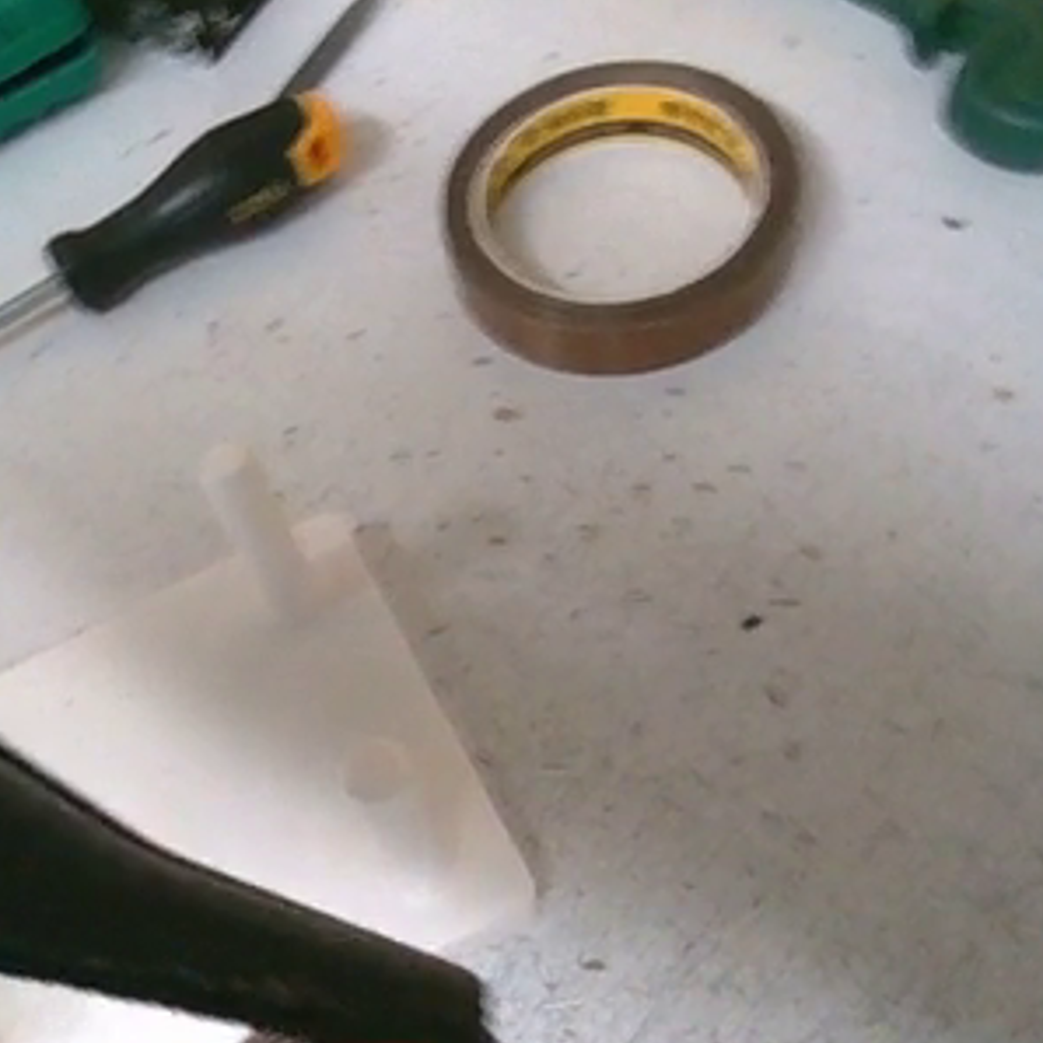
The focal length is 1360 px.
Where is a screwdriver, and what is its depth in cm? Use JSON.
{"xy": [239, 176], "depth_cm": 39.2}
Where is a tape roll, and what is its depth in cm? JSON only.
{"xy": [607, 103], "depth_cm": 39.6}
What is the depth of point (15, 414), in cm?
40.0
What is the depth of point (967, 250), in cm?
36.7
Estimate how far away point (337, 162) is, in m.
0.420
